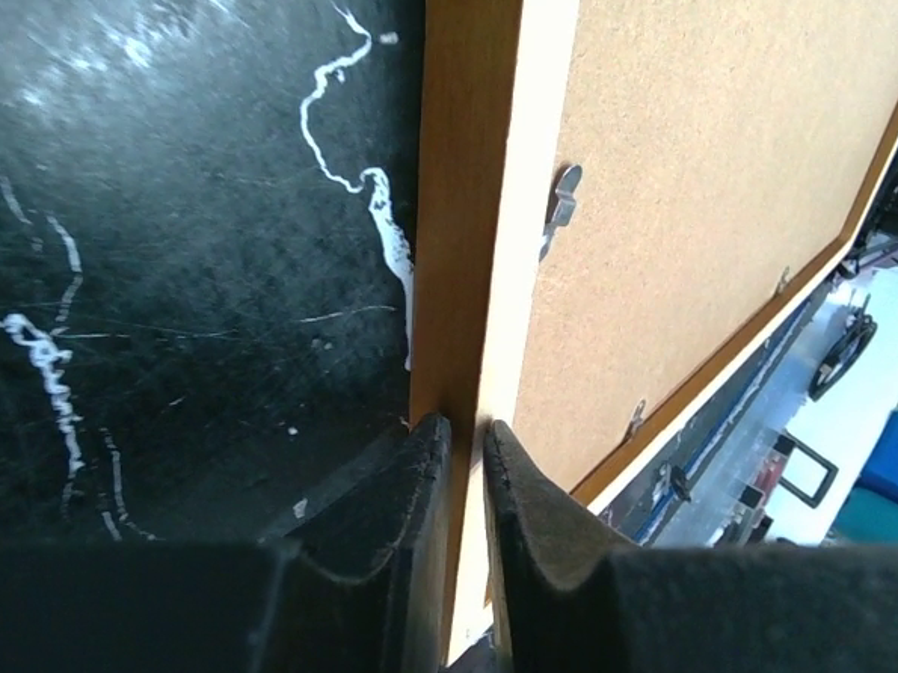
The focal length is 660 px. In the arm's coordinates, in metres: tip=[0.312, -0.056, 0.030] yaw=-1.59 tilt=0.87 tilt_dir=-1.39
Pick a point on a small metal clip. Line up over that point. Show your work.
Small metal clip: at (572, 174)
Spot straight below the gripper: (420, 399)
Error right in the picture ~ 0.046 m
Error up in the picture ~ 0.043 m
Picture right, in the arm's axes = (cos(yaw), sin(yaw)) = (cos(-1.59), sin(-1.59)) = (-0.019, -1.000)
Picture up, in the arm's axes = (-sin(yaw), cos(yaw)) = (1.000, -0.019)
Move = error right * picture right + error up * picture up = 0.046 * (-0.019, -1.000) + 0.043 * (1.000, -0.019) = (0.042, -0.047) m
Goal = tip + move = (0.312, -0.056) + (0.042, -0.047) = (0.354, -0.103) m
Distance to move = sqrt(0.042**2 + (-0.047)**2) = 0.063 m
Lined up already (within 0.02 m)? 0.063 >= 0.02, so no
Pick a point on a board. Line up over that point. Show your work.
Board: at (728, 121)
Spot straight below the gripper: (420, 399)
Error right in the picture ~ 0.146 m
Error up in the picture ~ 0.025 m
Picture right, in the arm's axes = (cos(yaw), sin(yaw)) = (cos(-1.59), sin(-1.59)) = (-0.019, -1.000)
Picture up, in the arm's axes = (-sin(yaw), cos(yaw)) = (1.000, -0.019)
Move = error right * picture right + error up * picture up = 0.146 * (-0.019, -1.000) + 0.025 * (1.000, -0.019) = (0.022, -0.146) m
Goal = tip + move = (0.312, -0.056) + (0.022, -0.146) = (0.334, -0.202) m
Distance to move = sqrt(0.022**2 + (-0.146)**2) = 0.148 m
Lined up already (within 0.02 m)? 0.148 >= 0.02, so no
